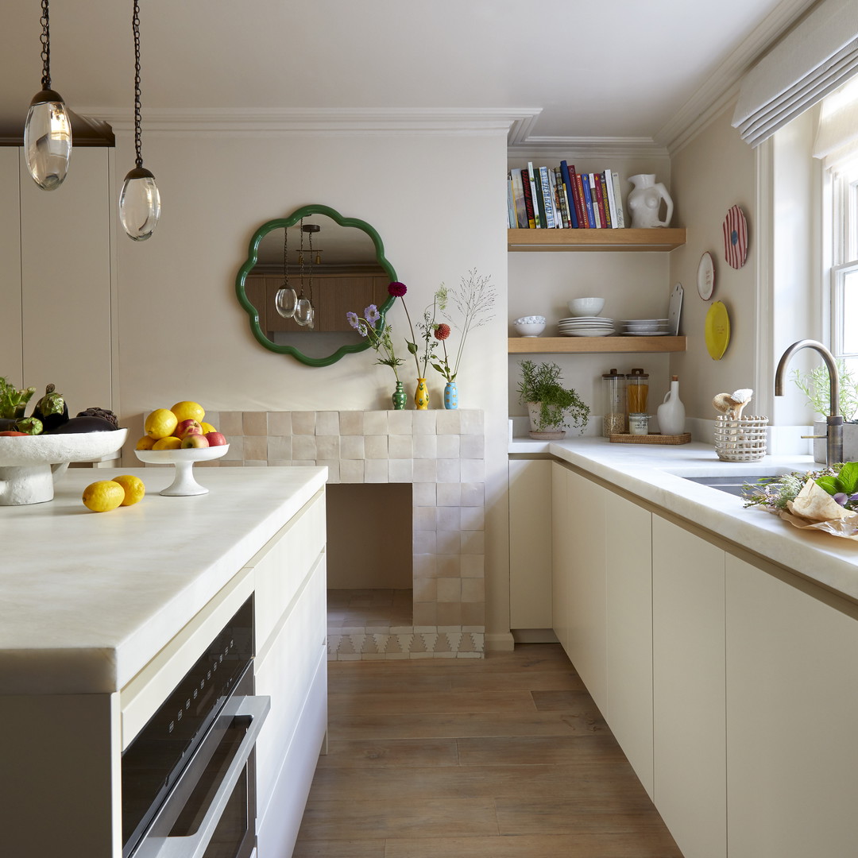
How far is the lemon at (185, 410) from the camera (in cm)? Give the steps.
Edge pixels: (170, 410), (204, 410)
Physical size ≈ 8.1 cm
Size in pixels = 204 − 170 = 34 px
Focal length ≈ 710 px
Distance = focal length × physical size ÷ size in pixels = 710 × 8.1 ÷ 34 = 169.1 cm
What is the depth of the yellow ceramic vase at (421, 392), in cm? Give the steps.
Edge pixels: (422, 377), (421, 410)
Physical size ≈ 14.3 cm
Size in pixels = √((422 − 421)² + (410 − 377)²) = 33 px
Distance = focal length × physical size ÷ size in pixels = 710 × 14.3 ÷ 33 = 307.7 cm
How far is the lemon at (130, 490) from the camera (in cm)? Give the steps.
Edge pixels: (124, 475), (134, 504)
Physical size ≈ 6.5 cm
Size in pixels = √((134 − 124)² + (504 − 475)²) = 31 px
Distance = focal length × physical size ÷ size in pixels = 710 × 6.5 ÷ 31 = 148.9 cm
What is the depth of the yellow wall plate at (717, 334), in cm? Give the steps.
Edge pixels: (717, 301), (717, 360)
Physical size ≈ 25.9 cm
Size in pixels = 360 − 301 = 59 px
Distance = focal length × physical size ÷ size in pixels = 710 × 25.9 ÷ 59 = 311.7 cm
